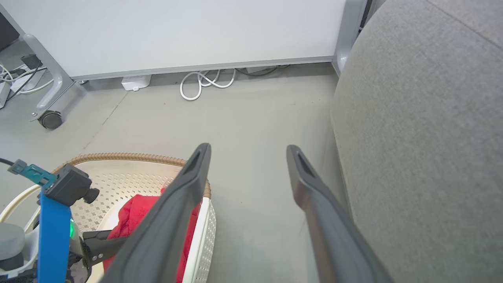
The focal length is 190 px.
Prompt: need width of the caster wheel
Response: approx. 6.5 cm

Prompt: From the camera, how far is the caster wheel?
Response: approx. 60.2 cm

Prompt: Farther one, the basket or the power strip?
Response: the power strip

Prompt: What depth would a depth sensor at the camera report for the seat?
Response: approx. 14.1 cm

